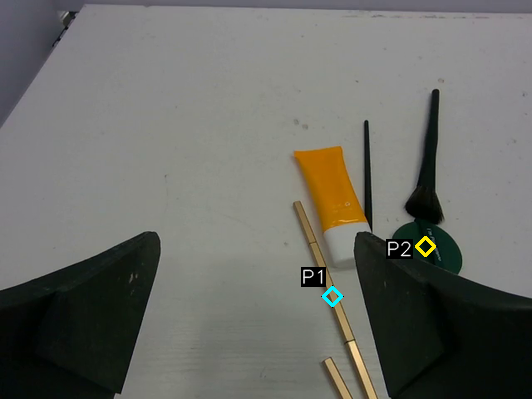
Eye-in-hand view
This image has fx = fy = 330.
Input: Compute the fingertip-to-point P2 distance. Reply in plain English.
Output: Around 154mm, I'd say.
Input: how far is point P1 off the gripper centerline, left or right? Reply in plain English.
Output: 50mm to the right, more or less.
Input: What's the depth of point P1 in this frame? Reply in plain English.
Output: 223mm, roughly.
